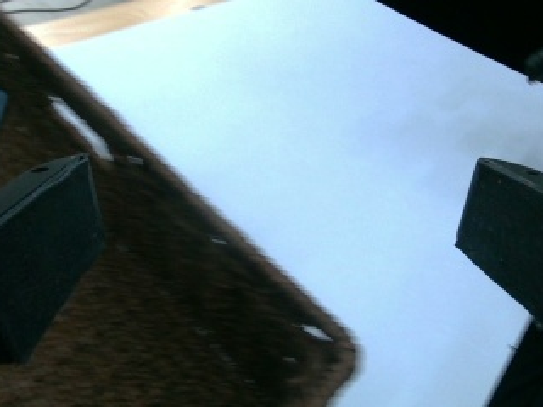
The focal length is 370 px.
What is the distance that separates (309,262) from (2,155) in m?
0.255

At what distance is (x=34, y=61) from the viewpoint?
0.664 ft

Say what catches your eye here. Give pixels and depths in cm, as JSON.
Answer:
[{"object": "brown woven basket", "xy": [155, 297], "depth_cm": 23.2}]

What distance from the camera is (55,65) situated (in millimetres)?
188

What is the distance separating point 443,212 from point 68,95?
300 mm

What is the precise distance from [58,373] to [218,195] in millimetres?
161

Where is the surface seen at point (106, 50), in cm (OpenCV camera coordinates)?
(-18.2, -16.9, 39.6)

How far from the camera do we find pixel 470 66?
51.0 cm

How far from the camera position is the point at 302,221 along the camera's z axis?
11.63 inches

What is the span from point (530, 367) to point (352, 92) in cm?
30.7

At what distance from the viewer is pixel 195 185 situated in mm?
301

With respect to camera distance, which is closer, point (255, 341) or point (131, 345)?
point (255, 341)

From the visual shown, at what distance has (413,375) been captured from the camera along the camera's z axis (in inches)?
9.10

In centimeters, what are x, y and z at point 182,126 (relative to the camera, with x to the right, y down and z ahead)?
(-8.4, -7.3, 34.4)

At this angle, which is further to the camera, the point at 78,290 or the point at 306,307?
the point at 78,290

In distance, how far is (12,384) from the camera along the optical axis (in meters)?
0.188

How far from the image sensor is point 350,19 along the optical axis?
557 millimetres

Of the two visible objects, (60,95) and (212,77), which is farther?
(212,77)
